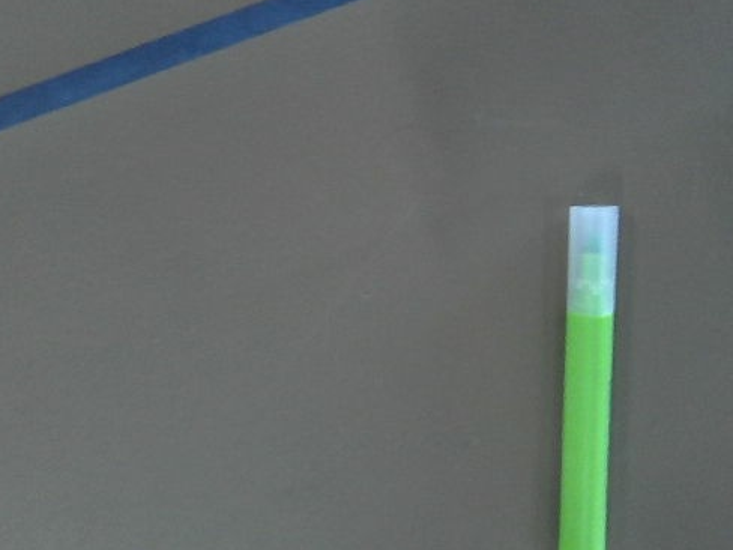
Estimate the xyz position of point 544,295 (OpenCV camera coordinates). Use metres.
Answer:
(0.065, 0.007, 0.252)

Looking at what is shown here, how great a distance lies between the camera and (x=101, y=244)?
25.0cm

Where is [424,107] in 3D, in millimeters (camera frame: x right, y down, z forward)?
(20, -59, 245)

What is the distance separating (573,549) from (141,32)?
9.37 inches

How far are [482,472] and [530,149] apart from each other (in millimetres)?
120

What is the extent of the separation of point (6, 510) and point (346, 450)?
12.5cm

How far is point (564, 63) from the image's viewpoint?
242mm

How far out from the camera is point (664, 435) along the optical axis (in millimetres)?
257

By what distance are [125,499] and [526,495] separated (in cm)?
14.8

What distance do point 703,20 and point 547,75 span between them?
0.059 metres

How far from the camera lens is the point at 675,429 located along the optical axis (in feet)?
0.842

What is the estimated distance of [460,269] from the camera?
0.251 metres

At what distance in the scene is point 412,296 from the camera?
25.2cm

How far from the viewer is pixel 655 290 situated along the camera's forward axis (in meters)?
0.251

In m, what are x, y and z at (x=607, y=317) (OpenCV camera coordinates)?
(0.084, 0.015, 0.241)

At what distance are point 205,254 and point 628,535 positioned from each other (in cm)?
18.9

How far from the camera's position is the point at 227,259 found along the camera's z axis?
25.0 centimetres

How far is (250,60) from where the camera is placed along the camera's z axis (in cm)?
24.3
